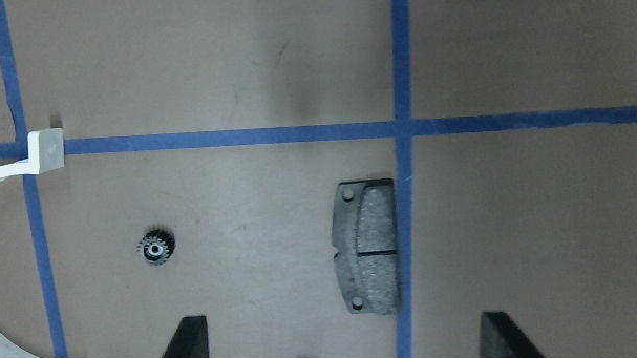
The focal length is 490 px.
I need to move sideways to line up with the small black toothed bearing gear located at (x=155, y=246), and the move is 114mm left.
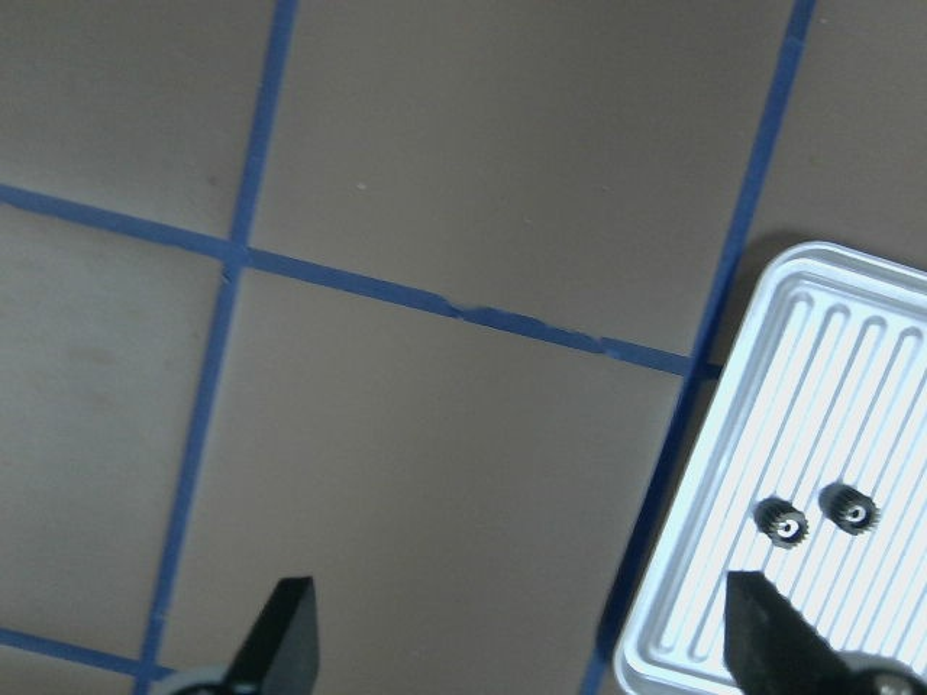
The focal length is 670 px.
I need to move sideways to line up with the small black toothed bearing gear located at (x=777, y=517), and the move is 148mm right.
